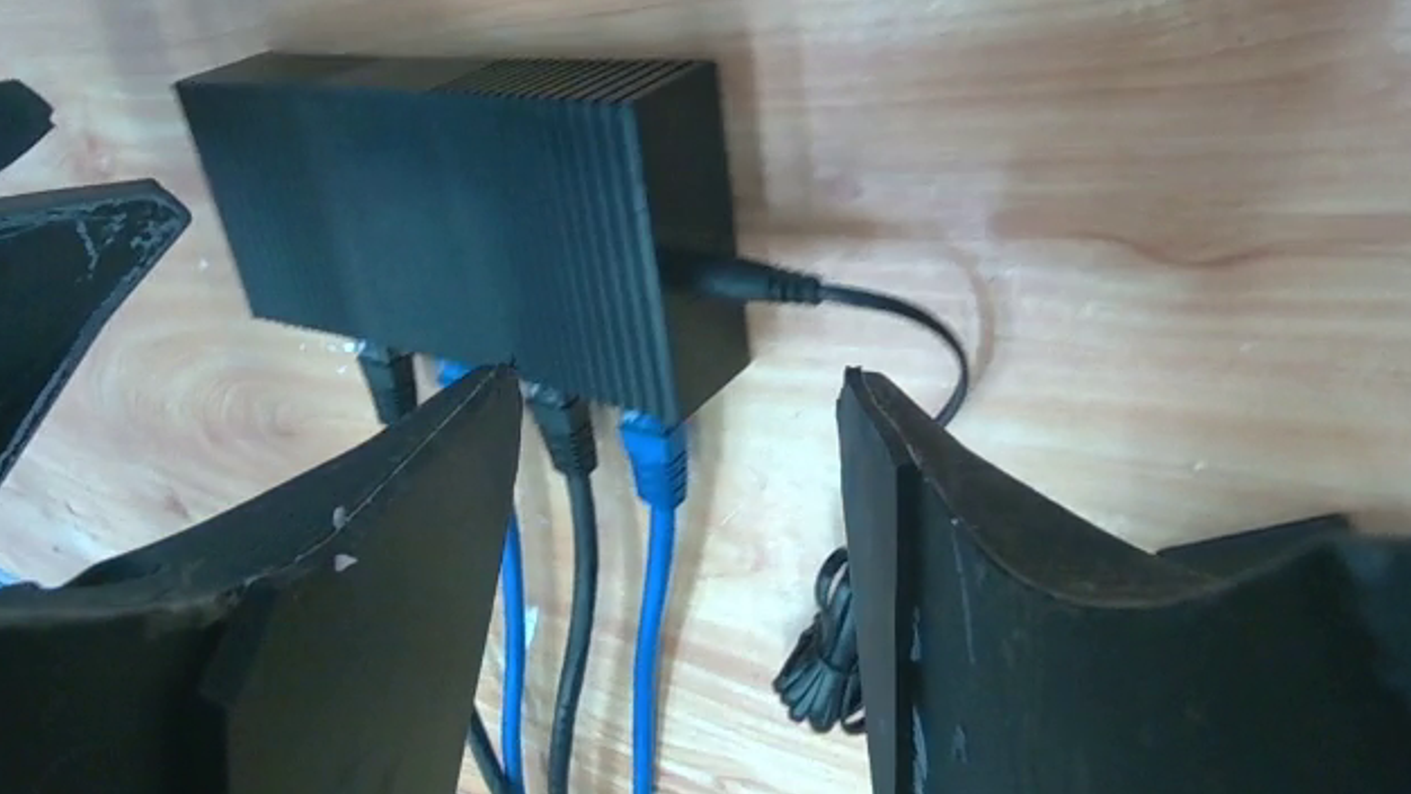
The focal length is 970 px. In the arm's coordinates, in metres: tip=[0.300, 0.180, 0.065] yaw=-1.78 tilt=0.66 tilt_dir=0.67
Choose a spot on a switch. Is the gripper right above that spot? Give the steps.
Switch: pixel (483, 222)
Where the gripper would land: (790, 282)
Gap right in the picture ≈ -0.060 m
Gap up in the picture ≈ 0.005 m
Picture right, in the arm's axes = (cos(yaw), sin(yaw)) = (cos(-1.78), sin(-1.78)) = (-0.208, -0.978)
Picture up, in the arm's axes = (-sin(yaw), cos(yaw)) = (0.978, -0.208)
Move = gap right × picture right + gap up × picture up = -0.060 × (-0.208, -0.978) + 0.005 × (0.978, -0.208) = (0.017, 0.058) m
Goal = tip + move = (0.300, 0.180) + (0.017, 0.058) = (0.317, 0.238) m
Distance to move = √(0.017² + 0.058²) = 0.060 m
Lined up (within 0.02 m)? 0.060 ≥ 0.02, so no
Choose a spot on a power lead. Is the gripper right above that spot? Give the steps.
Power lead: pixel (819, 292)
Where the gripper would land: (790, 282)
Gap right in the picture ≈ 0.005 m
Gap up in the picture ≈ -0.002 m
Picture right, in the arm's axes = (cos(yaw), sin(yaw)) = (cos(-1.78), sin(-1.78)) = (-0.208, -0.978)
Picture up, in the arm's axes = (-sin(yaw), cos(yaw)) = (0.978, -0.208)
Move = gap right × picture right + gap up × picture up = 0.005 × (-0.208, -0.978) + (-0.002) × (0.978, -0.208) = (-0.003, -0.004) m
Goal = tip + move = (0.300, 0.180) + (-0.003, -0.004) = (0.297, 0.176) m
Distance to move = √((-0.003)² + (-0.004)²) = 0.005 m
Lined up (within 0.02 m)? 0.005 < 0.02, so yes
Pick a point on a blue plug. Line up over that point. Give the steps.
Blue plug: pixel (654, 456)
Where the gripper would land: (790, 282)
Gap right in the picture ≈ -0.029 m
Gap up in the picture ≈ -0.049 m
Picture right, in the arm's axes = (cos(yaw), sin(yaw)) = (cos(-1.78), sin(-1.78)) = (-0.208, -0.978)
Picture up, in the arm's axes = (-sin(yaw), cos(yaw)) = (0.978, -0.208)
Move = gap right × picture right + gap up × picture up = -0.029 × (-0.208, -0.978) + (-0.049) × (0.978, -0.208) = (-0.042, 0.039) m
Goal = tip + move = (0.300, 0.180) + (-0.042, 0.039) = (0.258, 0.219) m
Distance to move = √((-0.042)² + 0.039²) = 0.057 m
Lined up to begin with (within 0.02 m)? 0.057 ≥ 0.02, so no
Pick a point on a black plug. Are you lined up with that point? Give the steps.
Black plug: pixel (566, 427)
Where the gripper would land: (790, 282)
Gap right in the picture ≈ -0.055 m
Gap up in the picture ≈ -0.051 m
Picture right, in the arm's axes = (cos(yaw), sin(yaw)) = (cos(-1.78), sin(-1.78)) = (-0.208, -0.978)
Picture up, in the arm's axes = (-sin(yaw), cos(yaw)) = (0.978, -0.208)
Move = gap right × picture right + gap up × picture up = -0.055 × (-0.208, -0.978) + (-0.051) × (0.978, -0.208) = (-0.038, 0.064) m
Goal = tip + move = (0.300, 0.180) + (-0.038, 0.064) = (0.262, 0.244) m
Distance to move = √((-0.038)² + 0.064²) = 0.074 m
Lined up (within 0.02 m)? 0.074 ≥ 0.02, so no
